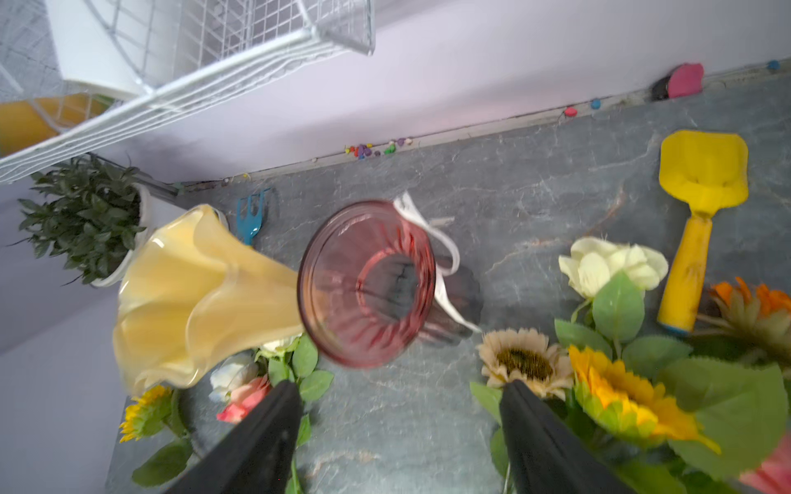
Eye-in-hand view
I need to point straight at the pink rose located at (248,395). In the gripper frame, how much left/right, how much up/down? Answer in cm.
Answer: 20.8 centimetres left, then 26.3 centimetres down
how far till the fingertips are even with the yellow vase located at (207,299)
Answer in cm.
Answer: ~10.1 centimetres
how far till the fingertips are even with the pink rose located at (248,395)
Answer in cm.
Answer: ~18.9 centimetres
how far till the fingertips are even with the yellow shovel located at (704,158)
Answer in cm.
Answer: ~22.3 centimetres
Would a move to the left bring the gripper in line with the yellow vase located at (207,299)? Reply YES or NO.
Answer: YES
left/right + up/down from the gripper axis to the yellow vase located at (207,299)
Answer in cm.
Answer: 14.2 centimetres left, then 4.0 centimetres down
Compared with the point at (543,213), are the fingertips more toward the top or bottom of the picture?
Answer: bottom
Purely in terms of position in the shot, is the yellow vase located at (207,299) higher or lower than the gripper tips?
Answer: higher
